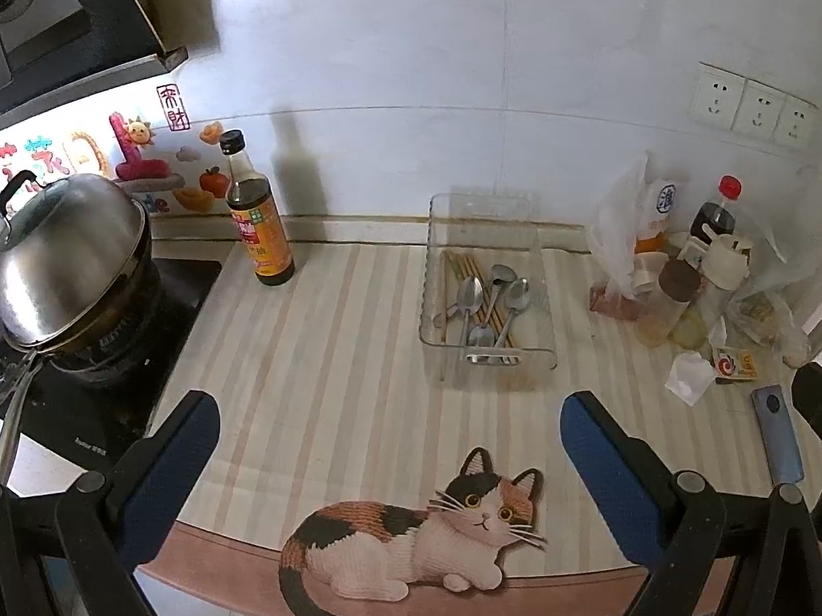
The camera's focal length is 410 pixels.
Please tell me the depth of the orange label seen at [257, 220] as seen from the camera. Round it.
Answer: Looks like 52cm.
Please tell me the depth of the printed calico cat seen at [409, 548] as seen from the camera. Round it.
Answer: Looks like 35cm.
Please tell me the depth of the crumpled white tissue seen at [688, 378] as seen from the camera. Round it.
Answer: Looks like 42cm.
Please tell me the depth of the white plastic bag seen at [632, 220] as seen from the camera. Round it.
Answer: Looks like 46cm.
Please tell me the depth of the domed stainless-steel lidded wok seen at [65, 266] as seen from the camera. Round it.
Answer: Looks like 40cm.
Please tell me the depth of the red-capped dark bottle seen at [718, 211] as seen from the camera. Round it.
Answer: Looks like 40cm.
